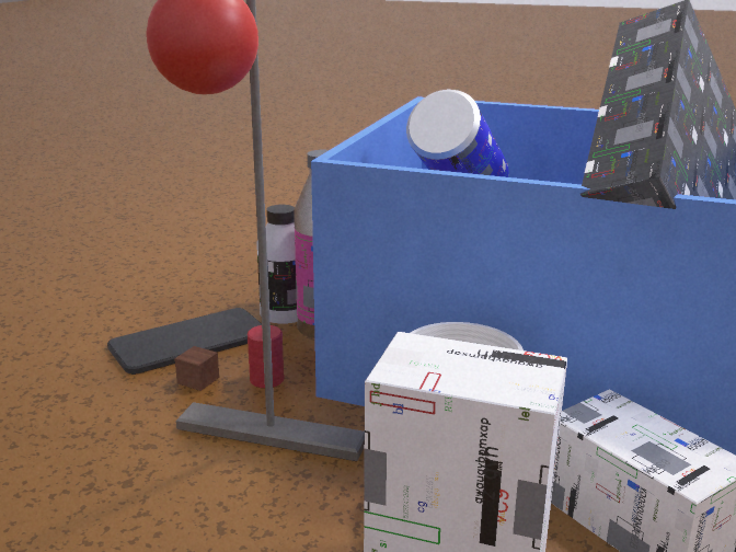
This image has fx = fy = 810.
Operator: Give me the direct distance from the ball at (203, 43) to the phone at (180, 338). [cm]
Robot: 42.6
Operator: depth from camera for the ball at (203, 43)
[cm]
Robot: 46.2
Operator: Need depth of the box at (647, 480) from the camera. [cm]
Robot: 52.4
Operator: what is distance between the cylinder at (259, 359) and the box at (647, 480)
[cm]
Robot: 35.8
